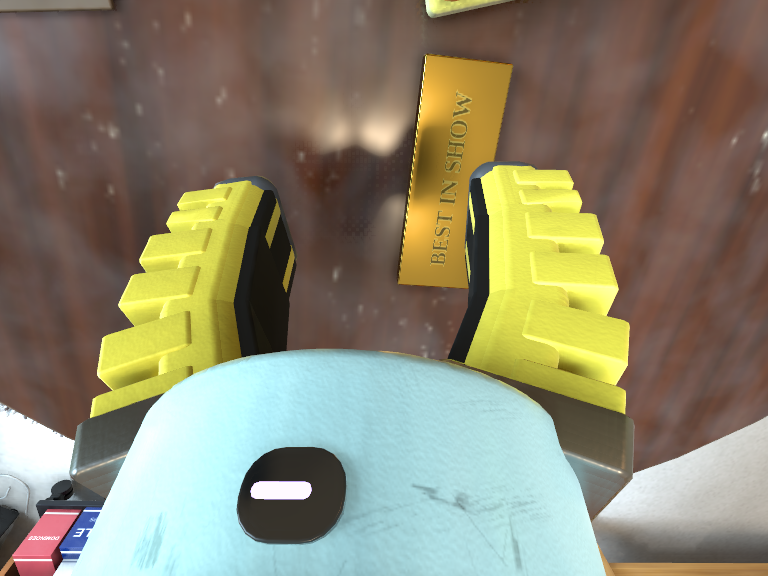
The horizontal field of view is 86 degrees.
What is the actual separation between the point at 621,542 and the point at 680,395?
5.496 feet

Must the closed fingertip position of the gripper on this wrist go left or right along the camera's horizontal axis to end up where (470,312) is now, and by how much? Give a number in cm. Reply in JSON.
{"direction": "right", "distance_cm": 1.9}

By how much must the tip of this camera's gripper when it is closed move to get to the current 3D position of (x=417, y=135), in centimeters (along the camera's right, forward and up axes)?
(1.8, 7.3, 5.6)

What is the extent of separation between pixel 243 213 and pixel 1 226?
18.5cm

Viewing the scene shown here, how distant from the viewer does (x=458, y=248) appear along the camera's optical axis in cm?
21.5

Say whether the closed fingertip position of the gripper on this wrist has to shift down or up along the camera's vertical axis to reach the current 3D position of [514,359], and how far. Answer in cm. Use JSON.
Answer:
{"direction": "down", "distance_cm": 2.6}

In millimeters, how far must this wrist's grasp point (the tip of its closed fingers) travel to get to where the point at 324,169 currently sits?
99

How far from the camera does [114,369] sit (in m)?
0.070

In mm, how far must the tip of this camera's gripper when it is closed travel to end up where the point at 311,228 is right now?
104

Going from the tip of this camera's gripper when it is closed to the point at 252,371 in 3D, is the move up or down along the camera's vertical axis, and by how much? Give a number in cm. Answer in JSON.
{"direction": "down", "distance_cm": 2.4}

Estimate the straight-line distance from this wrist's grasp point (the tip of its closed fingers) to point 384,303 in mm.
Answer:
119

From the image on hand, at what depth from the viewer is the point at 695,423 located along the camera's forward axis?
28.8 cm

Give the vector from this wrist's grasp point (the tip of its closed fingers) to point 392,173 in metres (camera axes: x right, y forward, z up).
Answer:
(0.007, 0.087, 0.043)

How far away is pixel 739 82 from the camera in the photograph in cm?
19.8

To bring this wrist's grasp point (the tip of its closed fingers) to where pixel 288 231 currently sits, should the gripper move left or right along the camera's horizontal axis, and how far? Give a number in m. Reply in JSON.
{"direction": "left", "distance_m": 0.027}

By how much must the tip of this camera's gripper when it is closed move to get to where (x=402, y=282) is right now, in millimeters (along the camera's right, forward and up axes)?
(13, 103, -12)

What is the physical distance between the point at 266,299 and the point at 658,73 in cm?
21.3

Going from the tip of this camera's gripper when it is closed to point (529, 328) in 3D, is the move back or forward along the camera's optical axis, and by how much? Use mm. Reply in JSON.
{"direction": "back", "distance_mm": 49}

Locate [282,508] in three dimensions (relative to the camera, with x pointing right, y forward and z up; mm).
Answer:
(-9, 35, -19)

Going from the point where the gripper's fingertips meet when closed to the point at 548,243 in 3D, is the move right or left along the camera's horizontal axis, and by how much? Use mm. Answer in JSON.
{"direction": "right", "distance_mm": 36}
